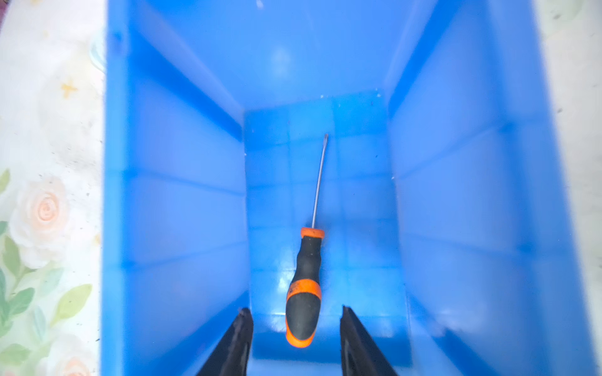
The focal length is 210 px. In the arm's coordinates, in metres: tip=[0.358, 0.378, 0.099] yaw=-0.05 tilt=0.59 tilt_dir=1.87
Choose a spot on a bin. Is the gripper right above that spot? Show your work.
Bin: at (450, 263)
Spot straight below the gripper: (312, 277)
Offset right in the image ≈ 0.070 m
Offset up in the image ≈ 0.022 m
Image right, in the arm's axes = (cos(yaw), sin(yaw)) = (cos(-0.05), sin(-0.05)) = (0.999, -0.050)
Image up, in the arm's axes = (-sin(yaw), cos(yaw)) = (0.050, 0.999)
Move = offset right · image right + offset up · image up = 0.070 · (0.999, -0.050) + 0.022 · (0.050, 0.999) = (0.071, 0.018) m
New position = tip + move = (0.358, 0.378) + (0.071, 0.018) = (0.429, 0.396) m
Length of the move = √(0.071² + 0.018²) = 0.073 m
Lined up (within 0.02 m)? 0.073 ≥ 0.02, so no
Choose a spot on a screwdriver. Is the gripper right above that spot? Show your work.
Screwdriver: at (304, 296)
Spot straight below the gripper: (312, 277)
Offset right in the image ≈ -0.004 m
Offset up in the image ≈ -0.011 m
Image right, in the arm's axes = (cos(yaw), sin(yaw)) = (cos(-0.05), sin(-0.05)) = (0.999, -0.050)
Image up, in the arm's axes = (-sin(yaw), cos(yaw)) = (0.050, 0.999)
Move = offset right · image right + offset up · image up = -0.004 · (0.999, -0.050) + (-0.011) · (0.050, 0.999) = (-0.005, -0.011) m
New position = tip + move = (0.358, 0.378) + (-0.005, -0.011) = (0.353, 0.367) m
Length of the move = √((-0.005)² + (-0.011)²) = 0.012 m
Lined up (within 0.02 m)? 0.012 < 0.02, so yes
